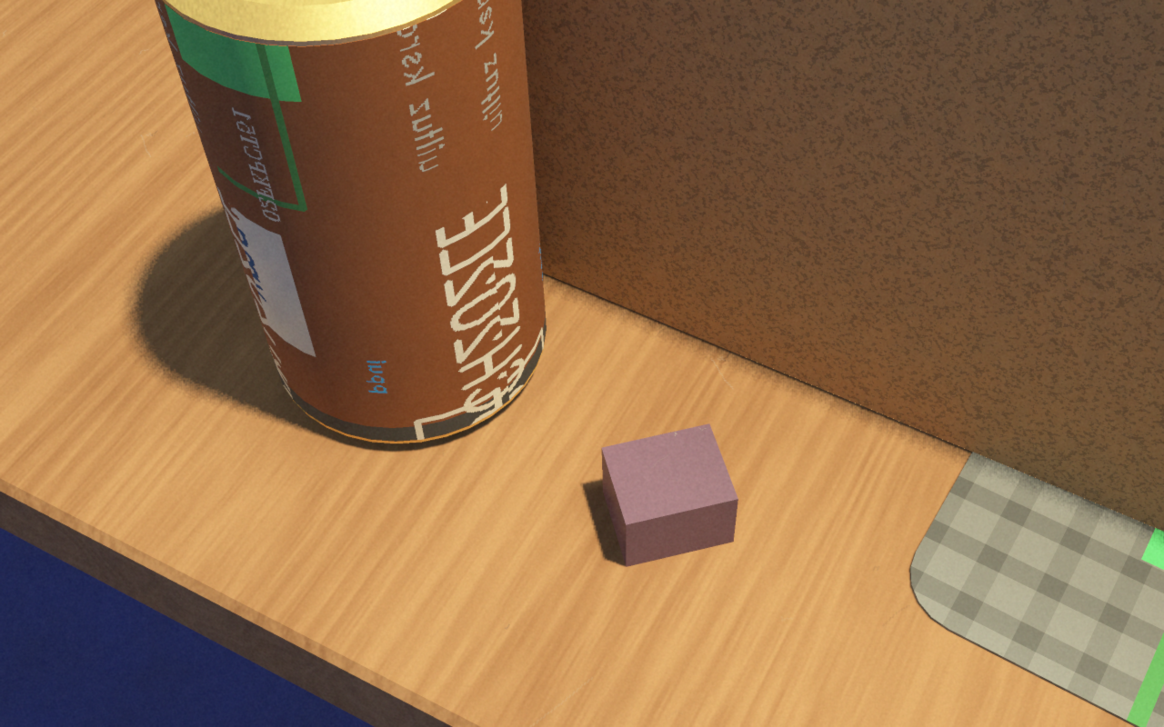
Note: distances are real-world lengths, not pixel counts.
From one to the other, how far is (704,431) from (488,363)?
0.163 feet

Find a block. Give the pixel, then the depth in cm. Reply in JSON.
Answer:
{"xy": [668, 494], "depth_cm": 28.6}

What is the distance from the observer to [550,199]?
325 millimetres

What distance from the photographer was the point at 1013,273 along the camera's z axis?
0.266 metres

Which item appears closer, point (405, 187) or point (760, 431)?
point (405, 187)

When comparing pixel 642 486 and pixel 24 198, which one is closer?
pixel 642 486

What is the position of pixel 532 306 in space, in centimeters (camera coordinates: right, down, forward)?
(-1.1, -1.3, 30.8)

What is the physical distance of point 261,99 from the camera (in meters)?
0.235

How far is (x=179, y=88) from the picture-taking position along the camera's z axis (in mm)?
398

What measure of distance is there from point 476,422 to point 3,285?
134 mm

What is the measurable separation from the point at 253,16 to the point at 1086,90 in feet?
0.454

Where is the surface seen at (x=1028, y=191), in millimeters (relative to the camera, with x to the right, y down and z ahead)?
(81, -31, 250)

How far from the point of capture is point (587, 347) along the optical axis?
13.13 inches

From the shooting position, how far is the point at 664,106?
28.3 cm

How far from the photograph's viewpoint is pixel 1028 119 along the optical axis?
23.9 cm

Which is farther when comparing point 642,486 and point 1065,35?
point 642,486

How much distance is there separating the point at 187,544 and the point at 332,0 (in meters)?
0.135

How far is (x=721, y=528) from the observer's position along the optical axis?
0.293 m
